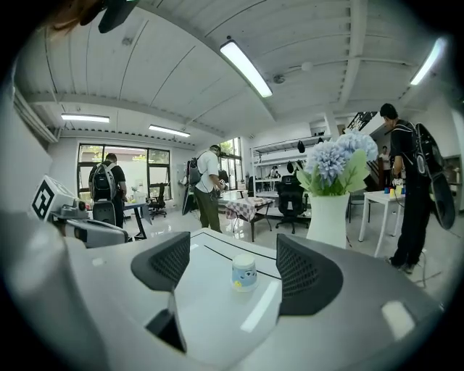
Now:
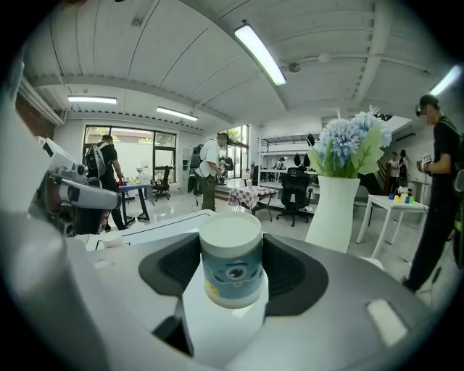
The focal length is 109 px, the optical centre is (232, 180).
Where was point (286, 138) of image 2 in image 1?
[277, 147]
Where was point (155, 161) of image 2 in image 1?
[149, 178]
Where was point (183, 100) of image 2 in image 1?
[174, 117]
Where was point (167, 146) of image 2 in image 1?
[161, 163]
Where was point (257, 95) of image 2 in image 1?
[246, 108]
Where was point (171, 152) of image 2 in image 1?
[165, 169]
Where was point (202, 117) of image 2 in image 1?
[194, 133]
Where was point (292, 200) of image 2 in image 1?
[289, 207]
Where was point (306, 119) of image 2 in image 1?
[295, 127]
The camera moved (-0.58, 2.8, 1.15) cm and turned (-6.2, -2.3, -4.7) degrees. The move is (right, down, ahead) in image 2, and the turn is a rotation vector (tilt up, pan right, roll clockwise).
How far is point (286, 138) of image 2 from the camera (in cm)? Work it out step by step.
Match in image 1: (277, 147)
Lens distortion: too large to triangulate
Estimated depth ≈ 256.9 cm
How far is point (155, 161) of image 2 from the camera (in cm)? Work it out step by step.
Match in image 1: (149, 178)
Lens distortion: too large to triangulate
Estimated depth ≈ 386.0 cm
